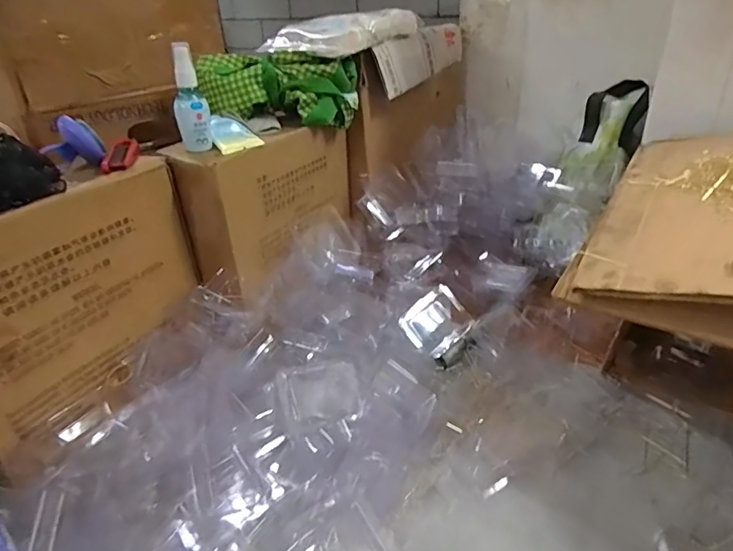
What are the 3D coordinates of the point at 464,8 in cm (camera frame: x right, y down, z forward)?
(19.0, -51.8, 94.8)

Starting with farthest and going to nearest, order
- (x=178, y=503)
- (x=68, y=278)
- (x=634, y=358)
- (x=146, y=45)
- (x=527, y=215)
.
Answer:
(x=527, y=215) → (x=146, y=45) → (x=634, y=358) → (x=68, y=278) → (x=178, y=503)

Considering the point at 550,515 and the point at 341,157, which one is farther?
the point at 341,157

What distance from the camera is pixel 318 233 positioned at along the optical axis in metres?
0.79

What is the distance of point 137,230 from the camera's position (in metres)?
0.58

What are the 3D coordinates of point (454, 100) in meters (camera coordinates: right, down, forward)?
(0.175, -0.348, 0.978)

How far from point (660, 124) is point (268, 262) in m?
0.62

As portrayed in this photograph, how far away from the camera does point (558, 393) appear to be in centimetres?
59.7

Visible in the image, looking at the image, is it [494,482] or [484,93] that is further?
[484,93]

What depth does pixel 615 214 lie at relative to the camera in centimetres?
53.9

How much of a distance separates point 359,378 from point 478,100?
69.0cm

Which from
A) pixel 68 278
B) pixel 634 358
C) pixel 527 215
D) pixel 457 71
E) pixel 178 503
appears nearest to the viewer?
pixel 178 503

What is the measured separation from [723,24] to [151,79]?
824 millimetres

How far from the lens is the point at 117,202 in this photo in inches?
21.52

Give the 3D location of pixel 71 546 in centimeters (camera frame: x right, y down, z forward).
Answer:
(-26.4, 24.2, 44.5)

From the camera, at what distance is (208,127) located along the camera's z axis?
1.986 ft

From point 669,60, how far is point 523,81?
292 millimetres

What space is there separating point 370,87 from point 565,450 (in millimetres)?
566

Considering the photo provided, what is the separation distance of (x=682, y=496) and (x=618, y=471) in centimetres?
5.7

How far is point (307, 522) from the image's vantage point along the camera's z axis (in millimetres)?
458

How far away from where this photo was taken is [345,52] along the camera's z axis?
668 millimetres

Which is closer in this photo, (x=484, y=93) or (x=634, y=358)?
(x=634, y=358)

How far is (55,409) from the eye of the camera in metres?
0.53
